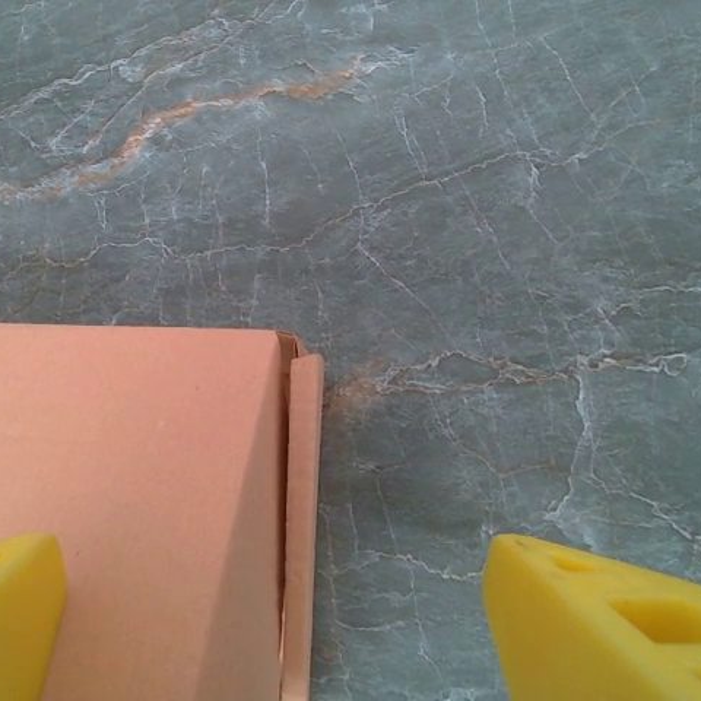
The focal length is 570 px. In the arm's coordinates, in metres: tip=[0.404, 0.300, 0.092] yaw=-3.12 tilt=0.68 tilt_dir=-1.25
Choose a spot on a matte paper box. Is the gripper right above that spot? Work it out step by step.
Matte paper box: at (154, 446)
Where the gripper would land: (315, 528)
Gap right in the image ≈ -0.027 m
Gap up in the image ≈ 0.019 m
Image right, in the arm's axes = (cos(yaw), sin(yaw)) = (cos(-3.12), sin(-3.12)) = (-1.000, -0.022)
Image up, in the arm's axes = (-sin(yaw), cos(yaw)) = (0.022, -1.000)
Move = gap right × image right + gap up × image up = -0.027 × (-1.000, -0.022) + 0.019 × (0.022, -1.000) = (0.027, -0.018) m
New position = tip + move = (0.404, 0.300) + (0.027, -0.018) = (0.431, 0.282) m
Distance to move = √(0.027² + (-0.018)²) = 0.032 m
Lined up (within 0.02 m)? 0.032 ≥ 0.02, so no
